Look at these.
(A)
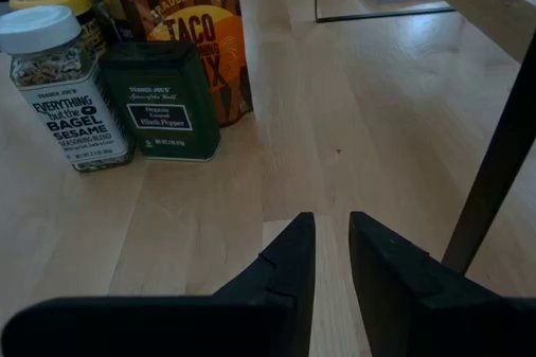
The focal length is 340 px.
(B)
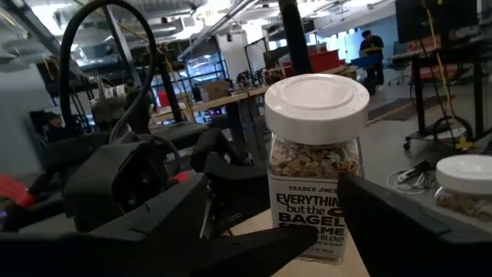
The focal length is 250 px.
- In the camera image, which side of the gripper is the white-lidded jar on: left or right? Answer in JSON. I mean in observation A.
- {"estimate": "left"}
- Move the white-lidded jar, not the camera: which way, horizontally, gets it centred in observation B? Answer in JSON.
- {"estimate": "left"}
